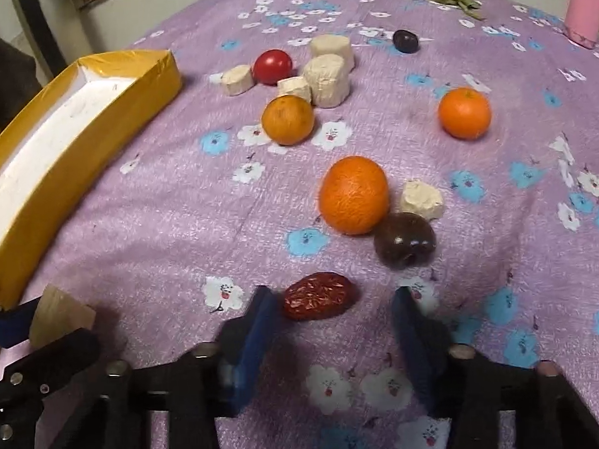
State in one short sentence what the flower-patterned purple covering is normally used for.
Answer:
It is normally used to cover and protect a table.
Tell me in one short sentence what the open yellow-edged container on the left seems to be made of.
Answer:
It seems to be made of cardboard or paper.
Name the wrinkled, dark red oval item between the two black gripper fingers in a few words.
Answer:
A dried red date
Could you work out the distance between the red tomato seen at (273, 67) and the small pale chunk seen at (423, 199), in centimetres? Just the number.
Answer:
15.7
